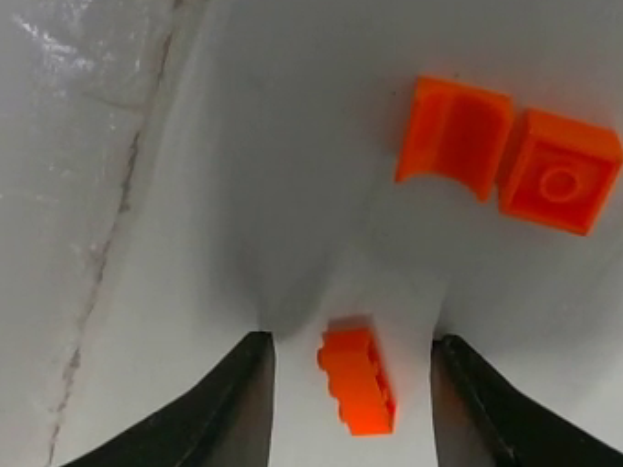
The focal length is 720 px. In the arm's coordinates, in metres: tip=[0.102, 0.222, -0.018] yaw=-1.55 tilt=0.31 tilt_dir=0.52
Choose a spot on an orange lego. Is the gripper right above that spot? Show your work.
Orange lego: at (459, 125)
Going straight down, the gripper lands at: (351, 349)
Offset right in the image ≈ 0.018 m
Offset up in the image ≈ 0.052 m
Image right, in the arm's axes = (cos(yaw), sin(yaw)) = (cos(-1.55), sin(-1.55)) = (0.021, -1.000)
Image up, in the arm's axes = (-sin(yaw), cos(yaw)) = (1.000, 0.021)
Move = offset right × image right + offset up × image up = 0.018 × (0.021, -1.000) + 0.052 × (1.000, 0.021) = (0.052, -0.017) m
Target = tip + move = (0.102, 0.222) + (0.052, -0.017) = (0.154, 0.205) m
Distance to move = √(0.052² + (-0.017)²) = 0.055 m
Lined up (within 0.02 m)? 0.055 ≥ 0.02, so no
